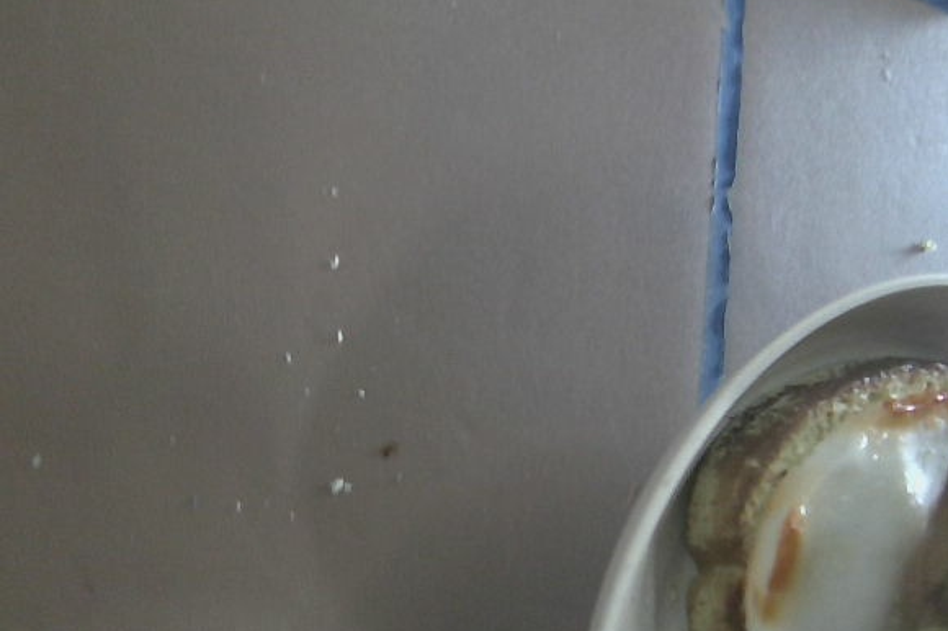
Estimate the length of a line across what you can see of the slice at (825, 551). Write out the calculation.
Physical size ~ 4.7 cm
Endpoints: (690, 509), (901, 576)
Size in pixels = sqrt((901 - 690)**2 + (576 - 509)**2) = 221 px
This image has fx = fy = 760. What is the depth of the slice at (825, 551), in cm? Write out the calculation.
Distance = focal length * physical size / size in pixels = 760 * 4.7 / 221 = 16.2 cm
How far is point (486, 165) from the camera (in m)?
0.221
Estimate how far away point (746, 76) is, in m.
0.268
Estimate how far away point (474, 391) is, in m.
0.218
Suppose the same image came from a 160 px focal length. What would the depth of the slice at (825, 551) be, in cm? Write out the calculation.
Distance = focal length * physical size / size in pixels = 160 * 4.7 / 221 = 3.4 cm
